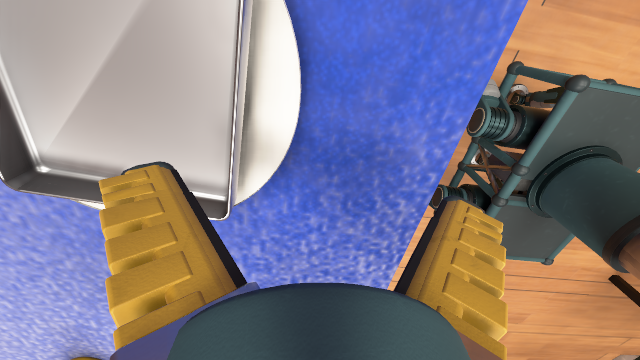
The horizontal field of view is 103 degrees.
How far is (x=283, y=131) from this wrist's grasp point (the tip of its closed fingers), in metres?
0.105

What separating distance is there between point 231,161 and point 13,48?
14.9 centimetres

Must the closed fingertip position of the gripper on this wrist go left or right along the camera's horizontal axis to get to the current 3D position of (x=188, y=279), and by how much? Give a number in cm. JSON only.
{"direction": "left", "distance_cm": 2.7}

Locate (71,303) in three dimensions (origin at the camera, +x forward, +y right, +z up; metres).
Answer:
(0.345, -0.336, -0.167)

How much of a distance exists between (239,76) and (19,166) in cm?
18.9

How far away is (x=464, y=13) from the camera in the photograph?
0.182m

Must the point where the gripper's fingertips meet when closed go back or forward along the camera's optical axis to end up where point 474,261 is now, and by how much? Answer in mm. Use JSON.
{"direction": "back", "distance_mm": 38}

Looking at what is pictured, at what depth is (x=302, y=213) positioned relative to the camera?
10.87 inches

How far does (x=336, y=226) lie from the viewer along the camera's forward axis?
288 mm

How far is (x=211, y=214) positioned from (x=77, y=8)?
15.3 cm

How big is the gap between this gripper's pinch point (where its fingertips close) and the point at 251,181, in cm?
12.6

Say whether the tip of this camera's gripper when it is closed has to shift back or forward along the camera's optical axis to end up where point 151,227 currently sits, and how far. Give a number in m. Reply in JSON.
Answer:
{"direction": "back", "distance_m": 0.047}

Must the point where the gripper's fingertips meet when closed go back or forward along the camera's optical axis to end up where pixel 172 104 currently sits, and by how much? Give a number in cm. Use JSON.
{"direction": "forward", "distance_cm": 6.5}

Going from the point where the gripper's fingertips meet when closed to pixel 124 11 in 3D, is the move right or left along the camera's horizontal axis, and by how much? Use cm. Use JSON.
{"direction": "left", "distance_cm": 11.3}

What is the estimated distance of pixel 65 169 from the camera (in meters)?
0.207

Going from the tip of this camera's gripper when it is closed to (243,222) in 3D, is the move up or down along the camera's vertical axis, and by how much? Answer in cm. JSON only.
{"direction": "down", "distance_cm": 3.4}

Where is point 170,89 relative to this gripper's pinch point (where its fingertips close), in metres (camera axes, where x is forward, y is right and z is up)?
(0.059, -0.100, 0.075)

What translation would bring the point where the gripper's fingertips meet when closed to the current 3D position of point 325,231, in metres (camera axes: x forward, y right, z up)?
(0.174, 0.010, -0.046)

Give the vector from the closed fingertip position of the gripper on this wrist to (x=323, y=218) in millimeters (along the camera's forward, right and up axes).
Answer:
(164, 7, -30)

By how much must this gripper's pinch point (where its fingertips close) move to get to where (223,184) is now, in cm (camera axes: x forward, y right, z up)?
(10.3, -8.0, 0.9)
